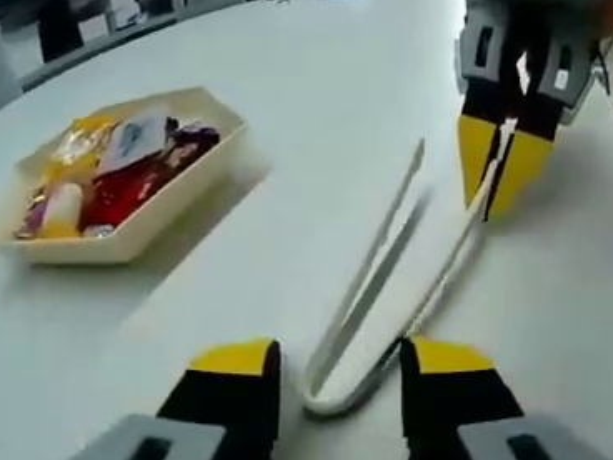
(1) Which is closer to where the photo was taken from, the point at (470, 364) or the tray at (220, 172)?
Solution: The point at (470, 364) is the nearer one.
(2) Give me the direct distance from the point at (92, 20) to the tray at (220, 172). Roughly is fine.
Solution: roughly 242 centimeters
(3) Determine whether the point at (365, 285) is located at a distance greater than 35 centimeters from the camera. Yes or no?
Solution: no
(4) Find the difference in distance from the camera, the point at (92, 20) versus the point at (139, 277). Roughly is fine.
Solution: About 154 centimeters.
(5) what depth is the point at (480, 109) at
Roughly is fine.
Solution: Close to 15 centimeters.
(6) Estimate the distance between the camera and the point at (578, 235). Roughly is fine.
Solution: It's 15 centimeters away.
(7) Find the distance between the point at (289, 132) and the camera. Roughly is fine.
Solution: Close to 27 centimeters.
